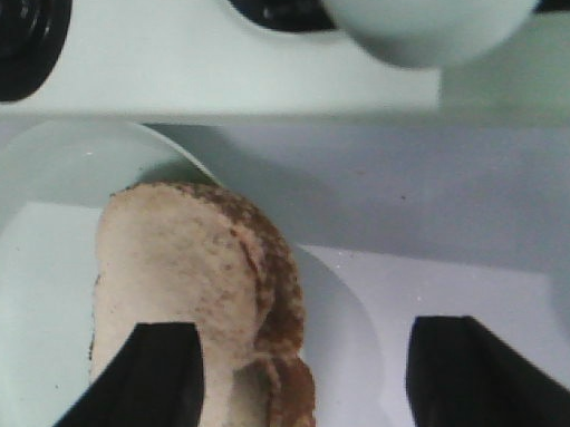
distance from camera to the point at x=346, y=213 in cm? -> 17.9 centimetres
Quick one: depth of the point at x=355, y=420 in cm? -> 17.9 centimetres
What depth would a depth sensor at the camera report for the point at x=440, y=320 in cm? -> 10.8 centimetres
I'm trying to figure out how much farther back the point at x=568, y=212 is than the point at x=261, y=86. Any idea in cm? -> 2.4 centimetres
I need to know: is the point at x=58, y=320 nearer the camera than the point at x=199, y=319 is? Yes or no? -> no
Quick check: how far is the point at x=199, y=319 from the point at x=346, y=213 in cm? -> 5.9 centimetres
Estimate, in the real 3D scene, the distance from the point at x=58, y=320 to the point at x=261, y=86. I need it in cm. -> 16.4 centimetres
